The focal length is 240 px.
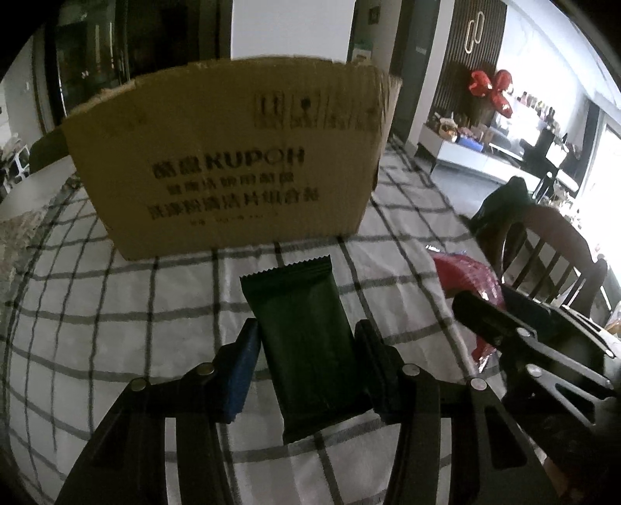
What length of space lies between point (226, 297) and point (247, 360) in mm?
91

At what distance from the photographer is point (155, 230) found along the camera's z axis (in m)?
0.163

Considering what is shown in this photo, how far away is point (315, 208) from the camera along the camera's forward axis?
0.611 feet

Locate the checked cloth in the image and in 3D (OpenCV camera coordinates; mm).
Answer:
[117,311], at (-162, 40, 152)

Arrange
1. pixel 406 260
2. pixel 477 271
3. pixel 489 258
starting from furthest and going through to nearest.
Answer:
pixel 489 258 > pixel 406 260 > pixel 477 271

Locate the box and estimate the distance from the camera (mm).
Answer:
[233,175], 145 mm

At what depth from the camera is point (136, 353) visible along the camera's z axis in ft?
0.443

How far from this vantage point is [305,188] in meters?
0.167

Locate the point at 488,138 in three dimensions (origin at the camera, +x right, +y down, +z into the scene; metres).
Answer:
(1.814, -1.265, 1.628)

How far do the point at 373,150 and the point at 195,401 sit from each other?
17.3cm

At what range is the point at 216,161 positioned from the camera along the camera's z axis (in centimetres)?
13.3

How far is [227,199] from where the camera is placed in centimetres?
16.0

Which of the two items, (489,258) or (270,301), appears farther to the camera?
(489,258)

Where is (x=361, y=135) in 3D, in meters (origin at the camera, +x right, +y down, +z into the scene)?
(0.035, -0.085, 0.139)

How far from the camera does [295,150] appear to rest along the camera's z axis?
0.141m

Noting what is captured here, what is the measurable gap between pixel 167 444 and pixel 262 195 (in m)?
0.186

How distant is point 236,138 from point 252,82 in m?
0.037

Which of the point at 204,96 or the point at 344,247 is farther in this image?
the point at 344,247

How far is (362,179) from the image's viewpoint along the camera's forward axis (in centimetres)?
17.0

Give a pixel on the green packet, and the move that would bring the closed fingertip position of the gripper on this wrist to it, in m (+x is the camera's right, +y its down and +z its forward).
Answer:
(307, 346), offset (0.000, 0.004, -0.022)
